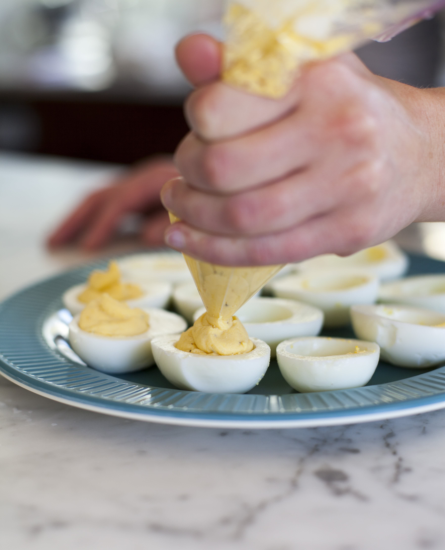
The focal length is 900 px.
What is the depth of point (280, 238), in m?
0.31
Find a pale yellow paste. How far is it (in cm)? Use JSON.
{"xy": [215, 337], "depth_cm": 35.9}
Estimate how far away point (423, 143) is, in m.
0.33
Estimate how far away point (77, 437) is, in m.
0.34
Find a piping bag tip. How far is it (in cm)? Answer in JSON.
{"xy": [226, 283], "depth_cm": 34.0}
